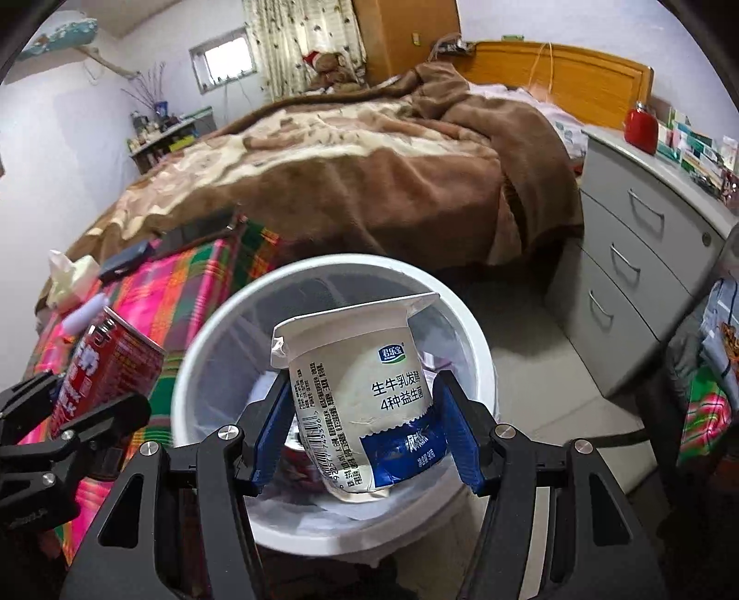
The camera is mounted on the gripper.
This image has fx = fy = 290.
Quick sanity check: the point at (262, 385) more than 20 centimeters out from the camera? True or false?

true

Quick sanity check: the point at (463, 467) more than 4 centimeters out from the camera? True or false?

true

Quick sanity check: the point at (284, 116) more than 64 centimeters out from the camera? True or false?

true

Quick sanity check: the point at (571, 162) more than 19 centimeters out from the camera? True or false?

true

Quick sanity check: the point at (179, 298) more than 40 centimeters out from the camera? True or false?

false

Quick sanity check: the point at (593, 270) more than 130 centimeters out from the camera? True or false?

false

